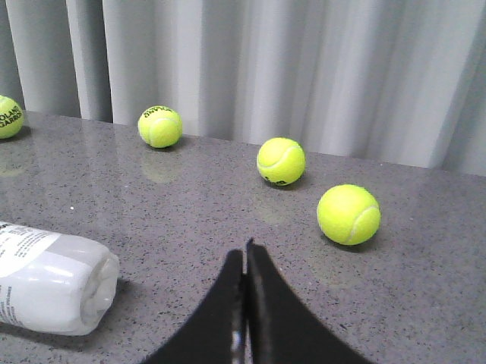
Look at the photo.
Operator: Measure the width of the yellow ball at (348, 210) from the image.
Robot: Around 65 mm across.
